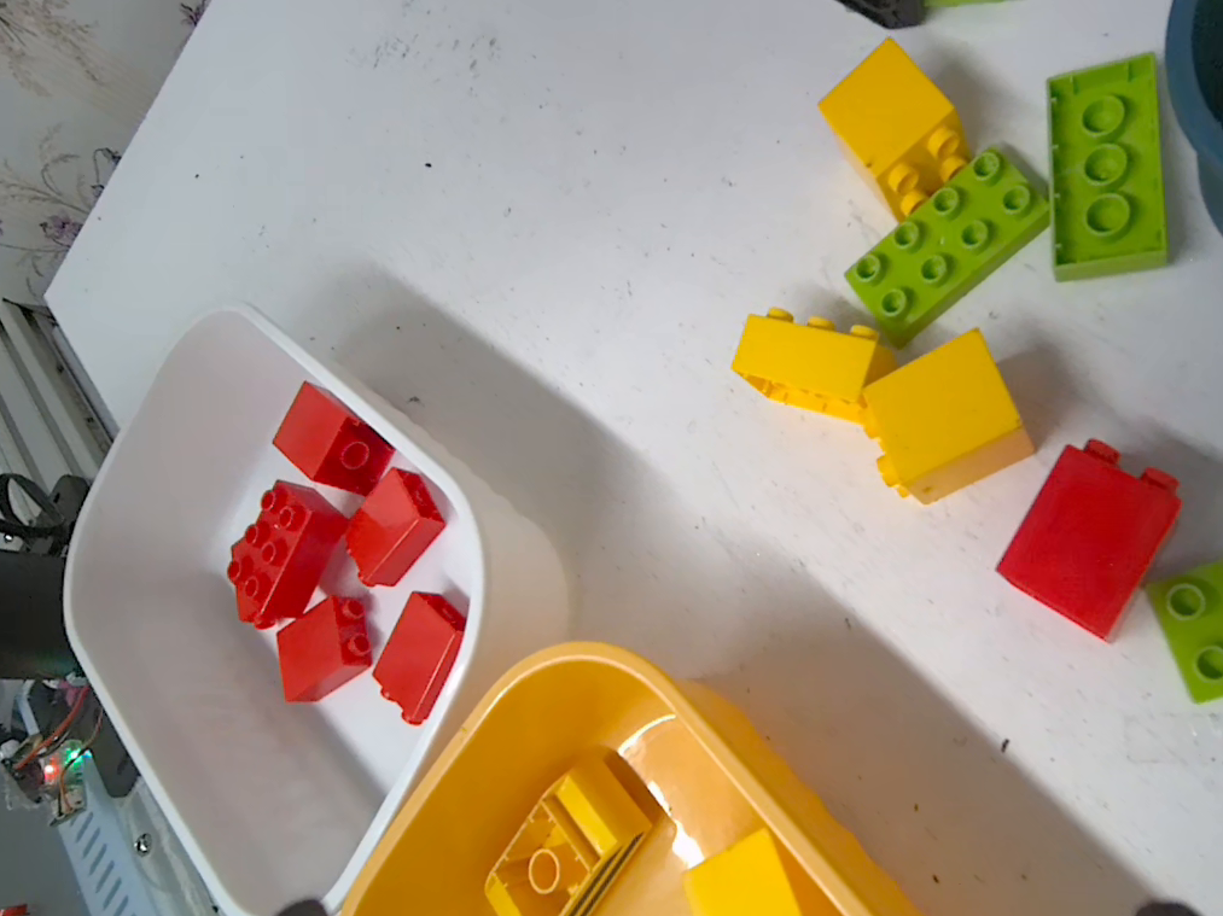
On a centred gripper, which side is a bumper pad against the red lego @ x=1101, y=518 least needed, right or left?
Left
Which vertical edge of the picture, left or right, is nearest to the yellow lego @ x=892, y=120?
Right
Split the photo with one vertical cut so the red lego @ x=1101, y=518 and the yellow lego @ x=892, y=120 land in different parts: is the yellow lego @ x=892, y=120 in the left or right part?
Left
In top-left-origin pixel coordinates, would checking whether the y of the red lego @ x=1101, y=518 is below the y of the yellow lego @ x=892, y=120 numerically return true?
No
